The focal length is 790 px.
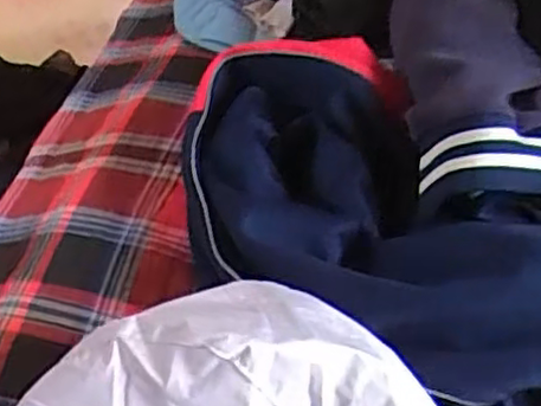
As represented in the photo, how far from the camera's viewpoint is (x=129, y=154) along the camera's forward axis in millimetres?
651

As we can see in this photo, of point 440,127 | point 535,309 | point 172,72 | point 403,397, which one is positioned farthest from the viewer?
point 172,72

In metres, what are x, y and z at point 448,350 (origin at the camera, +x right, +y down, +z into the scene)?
(0.101, 0.084, 0.471)

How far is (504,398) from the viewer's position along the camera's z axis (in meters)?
0.458

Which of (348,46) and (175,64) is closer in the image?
(348,46)

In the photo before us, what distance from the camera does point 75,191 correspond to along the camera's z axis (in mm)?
614

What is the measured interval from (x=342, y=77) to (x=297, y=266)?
0.525 ft

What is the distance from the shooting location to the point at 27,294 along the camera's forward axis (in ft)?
1.822

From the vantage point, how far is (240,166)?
560 millimetres

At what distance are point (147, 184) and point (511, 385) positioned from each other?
1.018 ft

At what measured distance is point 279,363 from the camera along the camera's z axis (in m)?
0.421

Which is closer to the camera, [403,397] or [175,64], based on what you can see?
[403,397]

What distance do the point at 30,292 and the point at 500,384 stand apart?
316 millimetres

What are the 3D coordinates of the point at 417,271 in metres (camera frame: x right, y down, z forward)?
(0.091, 0.042, 0.507)

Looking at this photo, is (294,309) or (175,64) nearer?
(294,309)

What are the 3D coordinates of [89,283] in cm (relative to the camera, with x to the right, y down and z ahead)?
(-13.0, 5.8, 56.1)

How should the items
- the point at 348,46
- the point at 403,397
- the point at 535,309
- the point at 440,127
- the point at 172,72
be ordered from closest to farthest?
1. the point at 403,397
2. the point at 535,309
3. the point at 440,127
4. the point at 348,46
5. the point at 172,72

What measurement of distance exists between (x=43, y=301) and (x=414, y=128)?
28.6 cm

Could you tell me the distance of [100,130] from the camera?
26.91 inches

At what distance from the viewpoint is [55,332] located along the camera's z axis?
53.3cm

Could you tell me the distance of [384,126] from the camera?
1.853ft

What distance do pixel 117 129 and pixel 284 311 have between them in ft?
0.976

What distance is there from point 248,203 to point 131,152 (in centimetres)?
15.5
